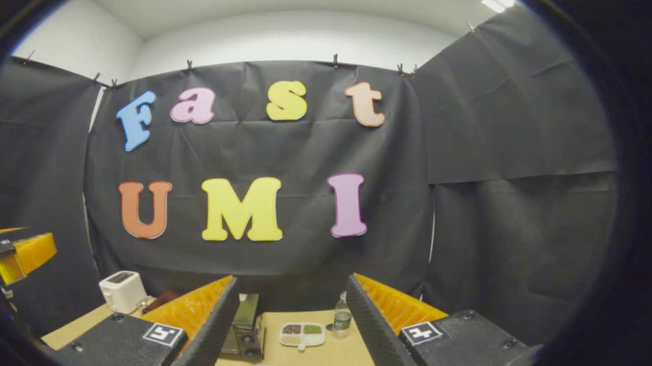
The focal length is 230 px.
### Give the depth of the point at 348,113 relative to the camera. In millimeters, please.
997

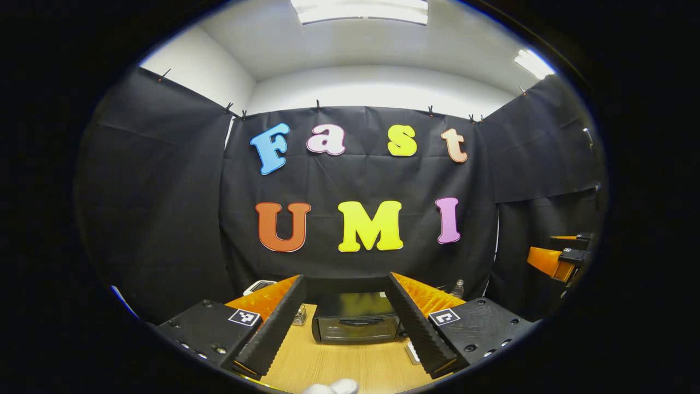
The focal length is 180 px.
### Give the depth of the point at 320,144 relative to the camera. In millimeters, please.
964

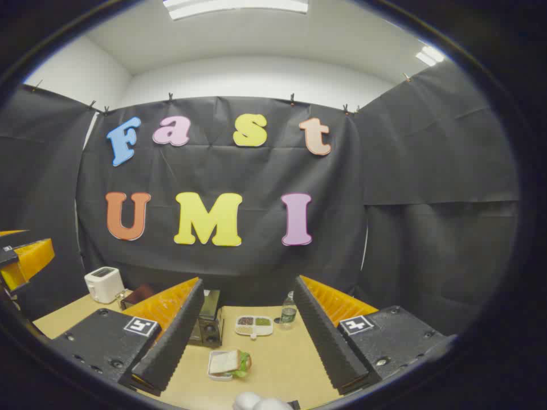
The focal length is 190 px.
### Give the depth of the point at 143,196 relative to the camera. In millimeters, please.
769

